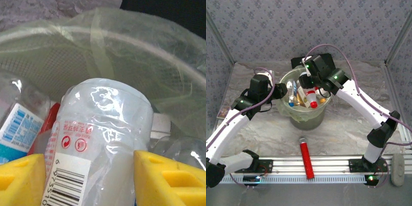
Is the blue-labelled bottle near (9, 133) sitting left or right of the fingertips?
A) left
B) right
A)
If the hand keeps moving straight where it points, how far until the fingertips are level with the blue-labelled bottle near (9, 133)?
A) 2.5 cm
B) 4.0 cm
B)
